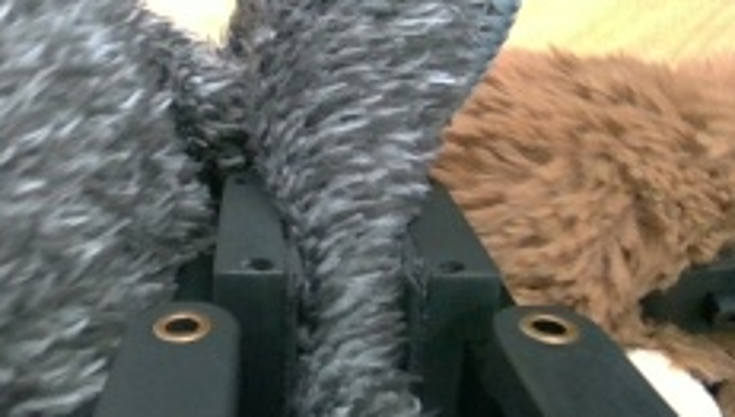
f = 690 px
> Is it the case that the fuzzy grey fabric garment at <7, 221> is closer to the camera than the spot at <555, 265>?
Yes
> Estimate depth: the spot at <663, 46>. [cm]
Looks like 37.4 cm.
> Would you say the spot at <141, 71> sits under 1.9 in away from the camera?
No
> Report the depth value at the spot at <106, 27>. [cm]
It's about 10.0 cm away.
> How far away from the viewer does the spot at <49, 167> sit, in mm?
Estimated at 91 mm.
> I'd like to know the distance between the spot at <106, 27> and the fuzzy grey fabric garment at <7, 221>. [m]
About 0.033 m, straight-line.
